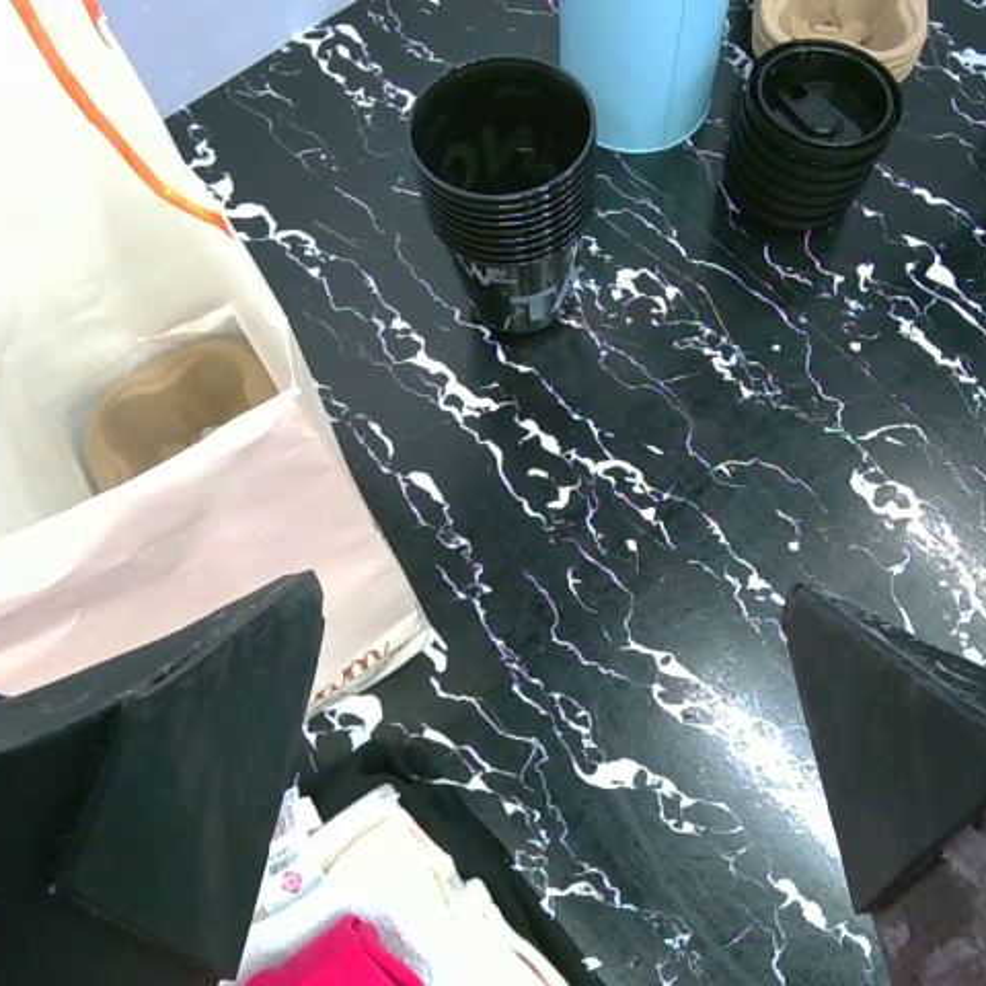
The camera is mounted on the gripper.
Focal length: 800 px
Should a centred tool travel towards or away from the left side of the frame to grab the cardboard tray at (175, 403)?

Towards

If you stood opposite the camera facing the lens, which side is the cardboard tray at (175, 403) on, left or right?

Right

